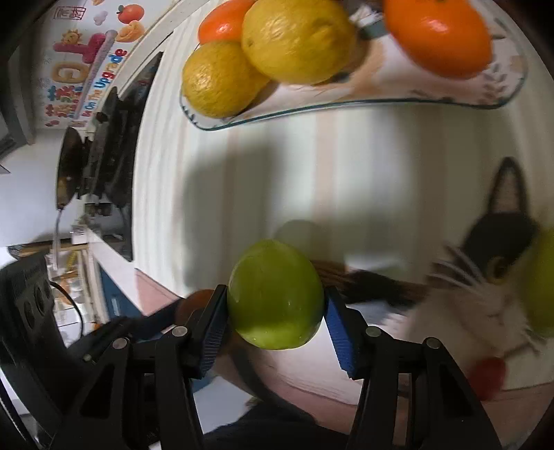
The side of the image the plate at (x=387, y=77) must move toward to reach the green apple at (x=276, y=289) is the left.
Sliding the plate at (x=387, y=77) over to the green apple would move it in the image in this vertical direction: down.
